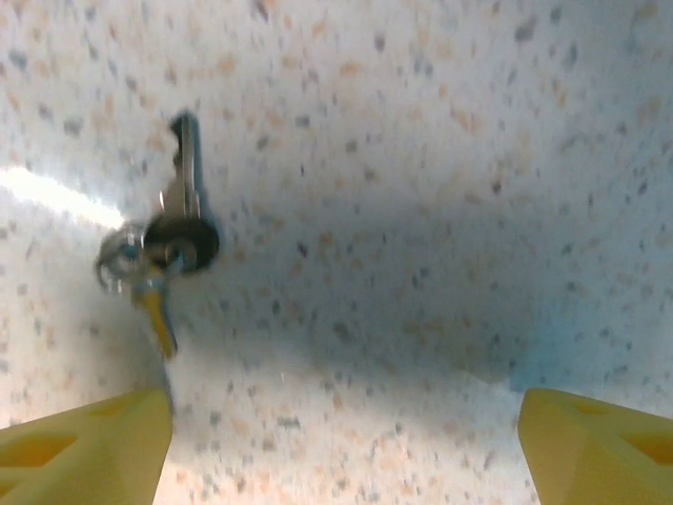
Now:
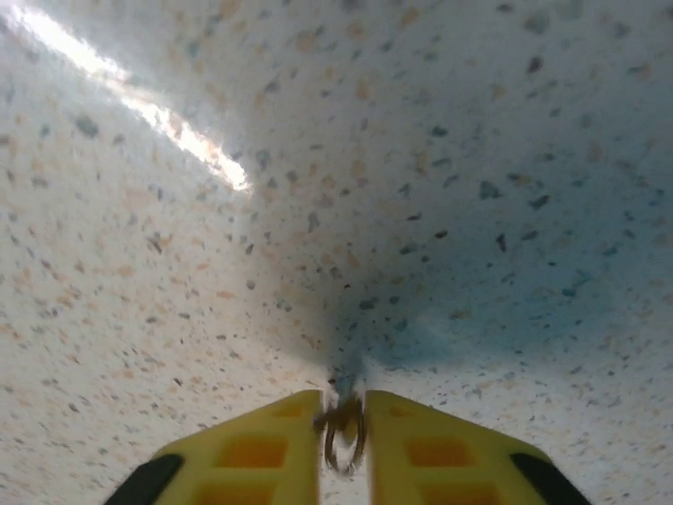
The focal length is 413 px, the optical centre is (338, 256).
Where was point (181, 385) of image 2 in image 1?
[307, 254]
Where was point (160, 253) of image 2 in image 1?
[267, 17]
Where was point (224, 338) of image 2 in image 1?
[355, 145]
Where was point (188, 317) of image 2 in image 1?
[308, 121]
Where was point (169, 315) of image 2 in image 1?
[285, 125]
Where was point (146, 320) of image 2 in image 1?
[257, 143]
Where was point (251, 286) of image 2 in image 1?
[381, 42]
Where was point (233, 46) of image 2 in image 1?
out of view
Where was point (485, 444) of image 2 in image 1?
on the gripper
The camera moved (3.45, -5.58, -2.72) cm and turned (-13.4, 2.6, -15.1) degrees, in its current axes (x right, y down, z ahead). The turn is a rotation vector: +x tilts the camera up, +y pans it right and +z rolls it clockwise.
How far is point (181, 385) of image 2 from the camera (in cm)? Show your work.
In image 1: (307, 254)
Lens distortion: small
Without the rotation = (307, 254) rotated by (13.4, -2.6, 15.1) degrees = (302, 145)
Shift in y = 145 − 385 = -240 px
Pixels from centre = 145 − 256 = -111 px
Depth = (focal length × move down − pixels from centre × move ahead) ÷ shift = (413 × (-5.58) − (-111) × (-2.72)) ÷ (-240) = (-2304.54 − 301.92) ÷ (-240) = -2606.46 ÷ (-240) = 10.9 cm
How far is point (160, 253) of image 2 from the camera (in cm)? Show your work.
In image 1: (267, 17)
Lens distortion: small
Without the rotation = (267, 17) rotated by (13.4, -2.6, 15.1) degrees = (324, -153)
Shift in y = -153 − 253 = -406 px
Pixels from centre = -153 − 256 = -409 px
Depth = (focal length × move down − pixels from centre × move ahead) ÷ shift = (413 × (-5.58) − (-409) × (-2.72)) ÷ (-406) = (-2304.54 − 1112.48) ÷ (-406) = -3417.02 ÷ (-406) = 8.4 cm
